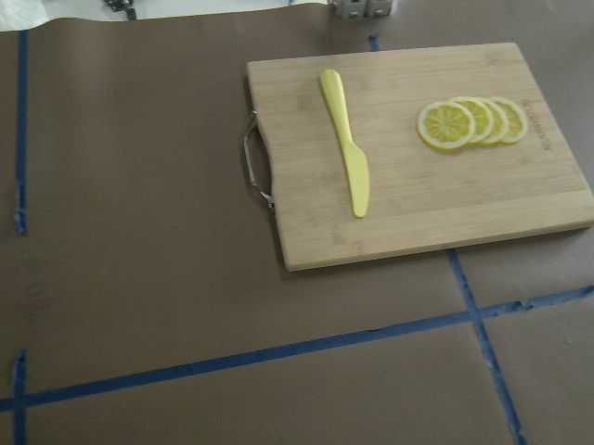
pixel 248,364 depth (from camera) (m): 0.373
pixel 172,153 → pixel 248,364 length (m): 0.226
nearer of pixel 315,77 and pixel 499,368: pixel 499,368
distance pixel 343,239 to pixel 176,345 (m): 0.177
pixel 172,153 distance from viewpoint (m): 0.447
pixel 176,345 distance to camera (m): 0.374
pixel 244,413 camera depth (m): 0.358
